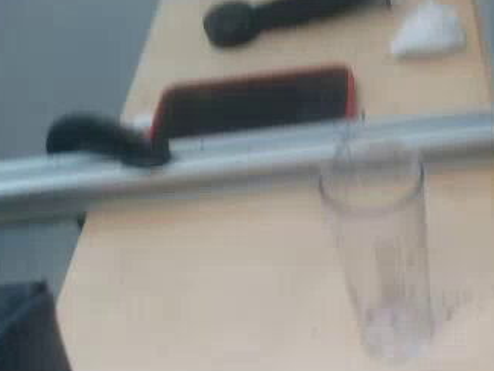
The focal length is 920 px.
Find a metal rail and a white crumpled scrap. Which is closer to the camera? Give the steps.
Metal rail: at (209, 163), depth ≈ 60.3 cm
White crumpled scrap: at (429, 29), depth ≈ 70.0 cm
Comparison: 60.3 < 70.0
Closer: metal rail
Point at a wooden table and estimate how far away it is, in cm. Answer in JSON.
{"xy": [209, 345], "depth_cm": 51.8}
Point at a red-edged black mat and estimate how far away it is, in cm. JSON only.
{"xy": [257, 99], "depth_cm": 66.9}
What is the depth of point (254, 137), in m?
0.617
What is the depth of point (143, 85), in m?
0.725
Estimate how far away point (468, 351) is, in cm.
49.3
